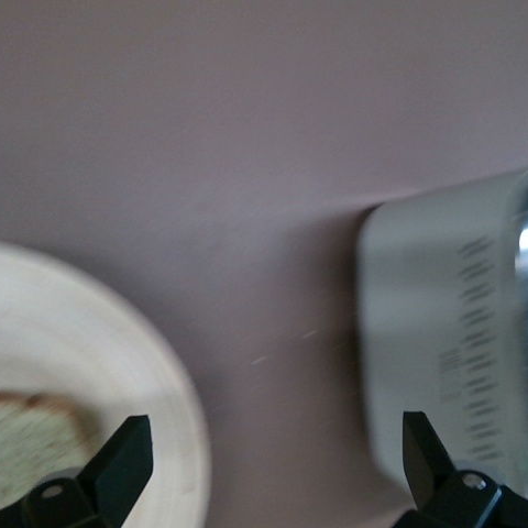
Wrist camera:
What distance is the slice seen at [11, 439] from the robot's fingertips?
About 0.194 m.
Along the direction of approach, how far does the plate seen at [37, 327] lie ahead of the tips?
Approx. 0.087 m.
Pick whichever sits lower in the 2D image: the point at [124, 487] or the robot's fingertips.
The point at [124, 487] is lower in the 2D image.
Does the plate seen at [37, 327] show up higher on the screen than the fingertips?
Yes.
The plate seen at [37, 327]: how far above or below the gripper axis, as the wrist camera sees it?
Moving 0.014 m up aligns it.
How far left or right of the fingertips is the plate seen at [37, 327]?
Around 0.145 m left.
